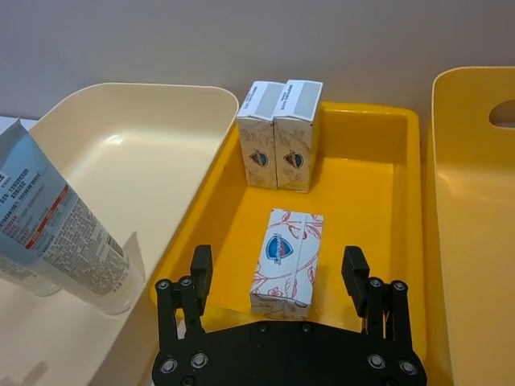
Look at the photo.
Query: Width of the lone carton please. Tell me briefly.
Result: 34 mm wide.
Query: What is the real-world size of the lone carton at its longest? Tell me briefly.
Result: Roughly 64 mm.
Query: Range to the yellow bin? Tell me briefly.
Result: Close to 320 mm.
Query: From the yellow bin at x=362, y=218, how far is the lone carton at x=287, y=280? Tell me briefly.
Result: Around 167 mm, point to point.
